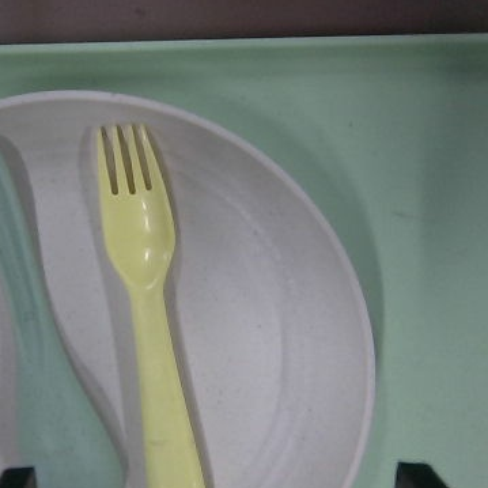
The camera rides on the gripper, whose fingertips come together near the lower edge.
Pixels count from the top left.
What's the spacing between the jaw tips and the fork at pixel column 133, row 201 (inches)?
Roughly 3.9 in.
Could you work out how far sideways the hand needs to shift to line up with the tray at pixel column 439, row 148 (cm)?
8.8 cm to the right.
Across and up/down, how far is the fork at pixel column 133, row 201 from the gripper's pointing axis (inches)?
0.9 in to the left and 2.8 in up.
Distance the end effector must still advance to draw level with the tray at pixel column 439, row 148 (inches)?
Roughly 3.2 in.
